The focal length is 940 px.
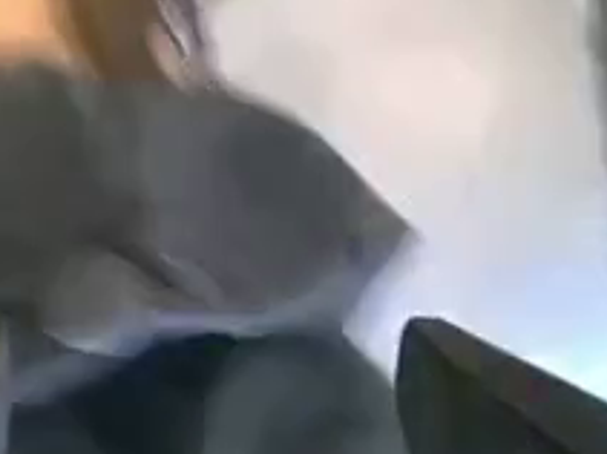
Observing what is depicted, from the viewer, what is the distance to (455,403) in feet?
0.315

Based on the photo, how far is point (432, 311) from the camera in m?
0.499

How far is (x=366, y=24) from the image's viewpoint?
43.9 cm

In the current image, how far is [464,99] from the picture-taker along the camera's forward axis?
1.591ft

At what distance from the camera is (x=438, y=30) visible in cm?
46.6

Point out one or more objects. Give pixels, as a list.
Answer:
- dark cap (53,260)
